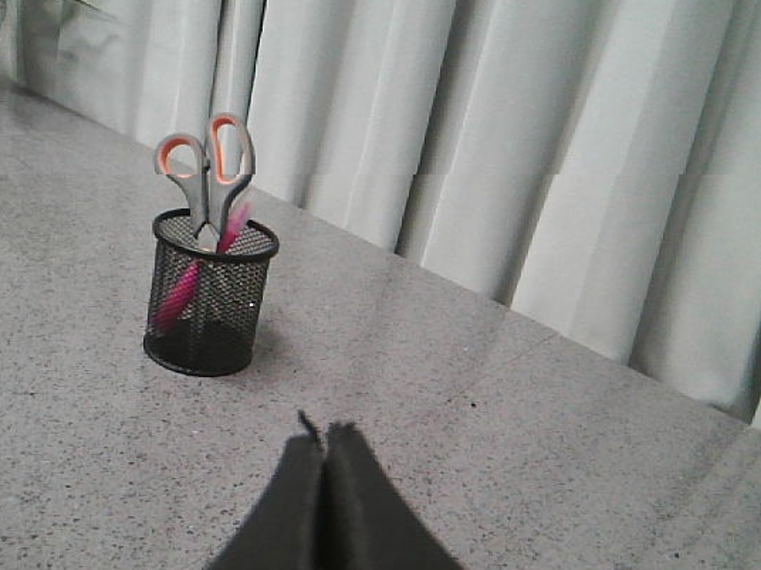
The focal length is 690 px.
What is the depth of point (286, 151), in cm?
89.5
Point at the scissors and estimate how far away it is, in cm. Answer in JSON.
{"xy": [209, 190], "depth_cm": 51.5}
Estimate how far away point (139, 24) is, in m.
1.02
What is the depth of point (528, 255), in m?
0.75
